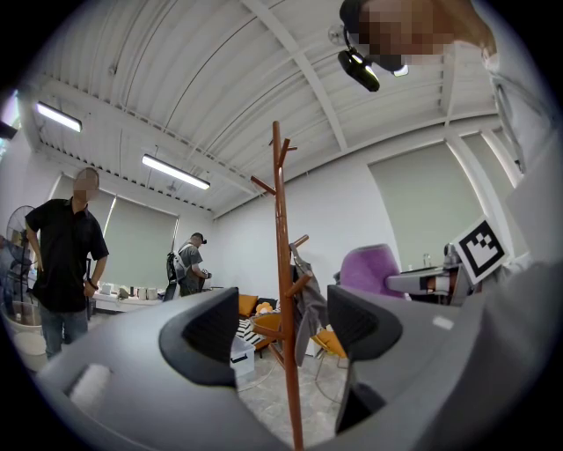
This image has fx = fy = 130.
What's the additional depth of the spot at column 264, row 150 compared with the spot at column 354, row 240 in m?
about 0.32 metres

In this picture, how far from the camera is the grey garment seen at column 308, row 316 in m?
about 0.26 metres

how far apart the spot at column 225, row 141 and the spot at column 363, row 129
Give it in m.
about 2.03 metres

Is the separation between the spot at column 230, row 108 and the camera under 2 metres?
yep

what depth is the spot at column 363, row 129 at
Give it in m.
about 1.53 metres

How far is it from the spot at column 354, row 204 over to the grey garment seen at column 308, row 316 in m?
about 1.76 metres

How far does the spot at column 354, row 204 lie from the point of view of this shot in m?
about 1.69 metres

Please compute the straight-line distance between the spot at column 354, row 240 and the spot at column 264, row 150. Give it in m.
about 1.85 metres

